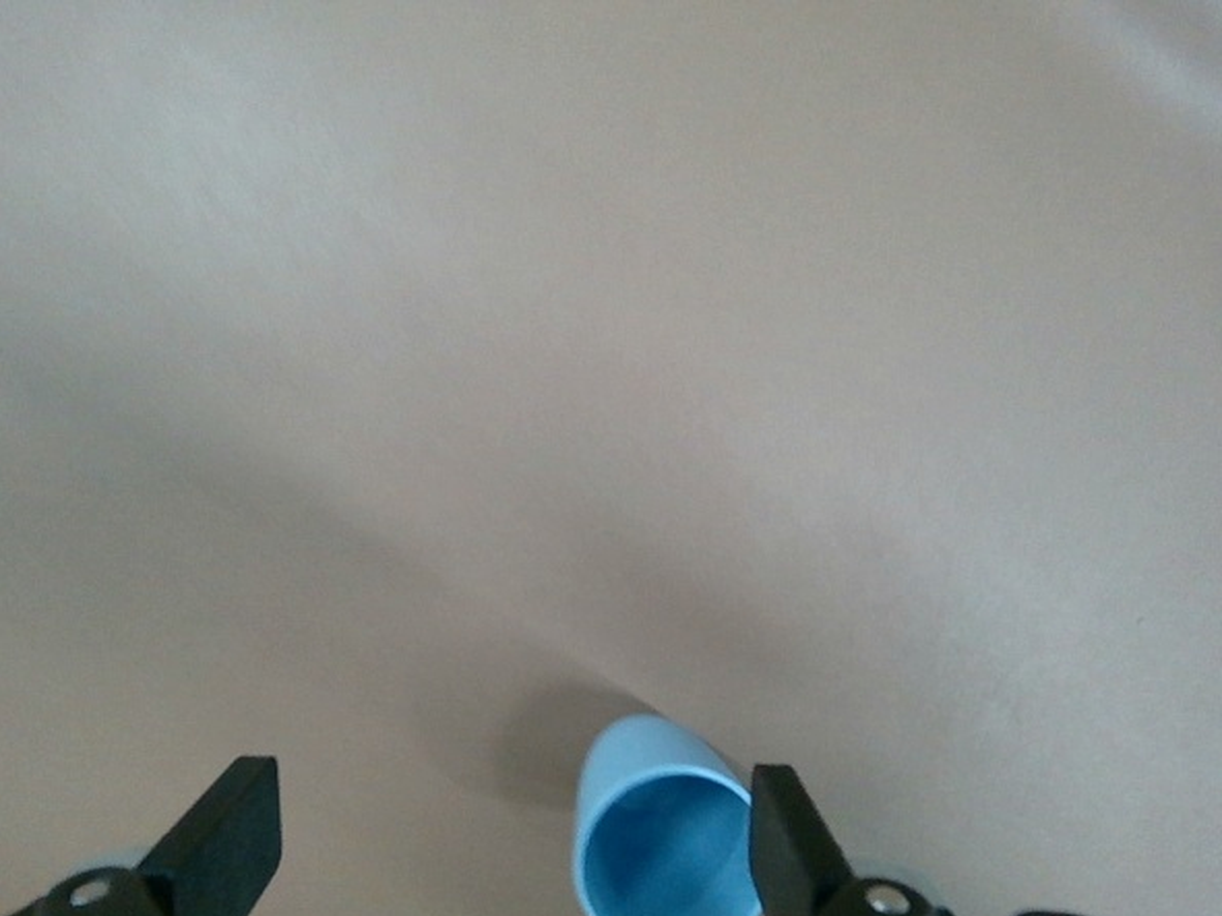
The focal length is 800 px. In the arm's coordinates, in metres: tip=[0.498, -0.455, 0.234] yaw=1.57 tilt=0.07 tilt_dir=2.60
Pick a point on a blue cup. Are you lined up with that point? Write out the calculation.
Blue cup: pixel (691, 869)
Going straight down, the gripper lands at: (529, 618)
Offset right in the image: about 0.072 m
Offset up in the image: about -0.110 m
Image right, in the arm's axes = (cos(yaw), sin(yaw)) = (cos(1.57), sin(1.57)) = (0.001, 1.000)
Image up, in the arm's axes = (-sin(yaw), cos(yaw)) = (-1.000, 0.001)
Move = offset right * image right + offset up * image up = 0.072 * (0.001, 1.000) + (-0.110) * (-1.000, 0.001) = (0.110, 0.072) m
New position = tip + move = (0.498, -0.455) + (0.110, 0.072) = (0.608, -0.383) m
Distance to move = sqrt(0.110^2 + 0.072^2) = 0.131 m
Lined up (within 0.02 m)? 0.131 >= 0.02, so no
